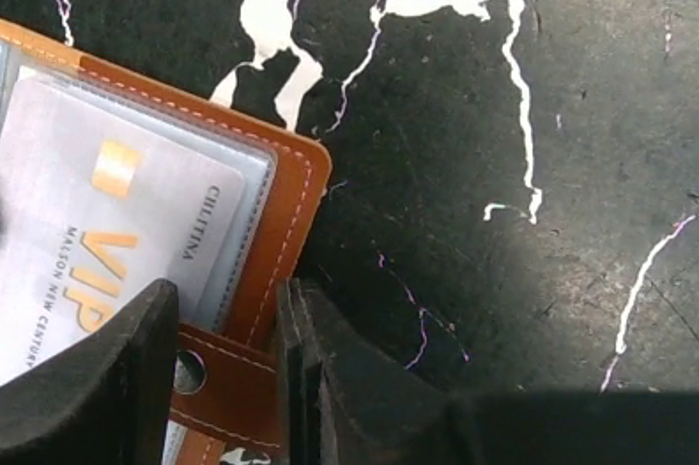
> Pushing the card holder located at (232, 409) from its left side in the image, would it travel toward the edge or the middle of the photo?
the middle
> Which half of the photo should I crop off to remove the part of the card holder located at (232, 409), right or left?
left
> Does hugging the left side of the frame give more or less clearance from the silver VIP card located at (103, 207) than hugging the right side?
less
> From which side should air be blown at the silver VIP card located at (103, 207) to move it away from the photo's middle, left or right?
right
